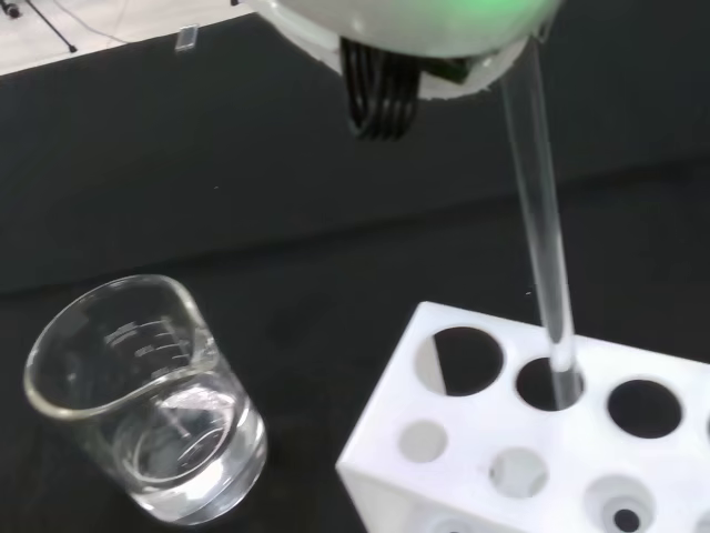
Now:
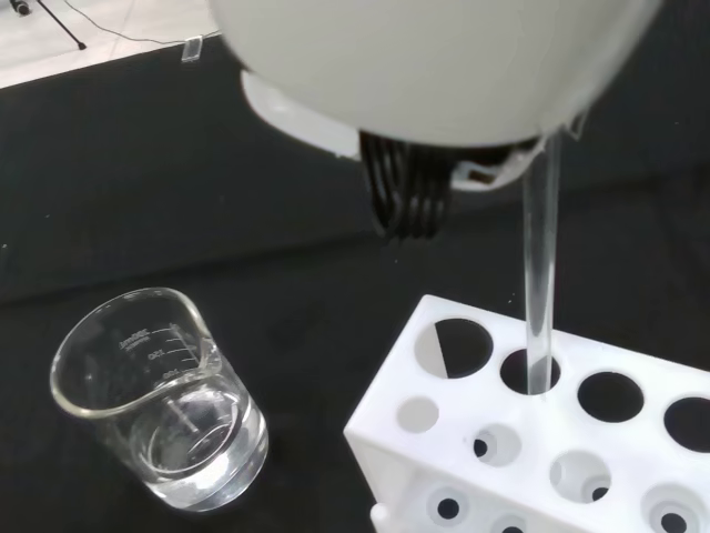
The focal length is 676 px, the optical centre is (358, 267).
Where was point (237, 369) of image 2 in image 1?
[235, 367]
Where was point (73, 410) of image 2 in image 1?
[51, 410]
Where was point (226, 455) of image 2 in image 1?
[220, 462]
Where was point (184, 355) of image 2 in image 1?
[175, 352]
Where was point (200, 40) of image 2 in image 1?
[194, 29]
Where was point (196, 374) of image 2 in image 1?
[188, 369]
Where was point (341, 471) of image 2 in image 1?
hidden
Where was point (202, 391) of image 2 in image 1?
[194, 391]
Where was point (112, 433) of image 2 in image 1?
[93, 437]
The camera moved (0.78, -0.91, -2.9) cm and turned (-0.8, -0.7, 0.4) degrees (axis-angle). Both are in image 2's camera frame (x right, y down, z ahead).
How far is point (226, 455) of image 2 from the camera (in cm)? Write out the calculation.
Same point in image 1: (220, 462)
Lens distortion: small
Corrected for the turn = (220, 462) rotated by (0.8, 0.7, -0.4) degrees = (230, 452)
Parallax in x = 230 − 226 = 4 px, too small to triangulate
Depth by eye ≈ 32.8 cm
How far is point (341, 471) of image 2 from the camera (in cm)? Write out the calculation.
Same point in image 1: hidden, so can't triangulate
Depth by eye ≈ 34.2 cm
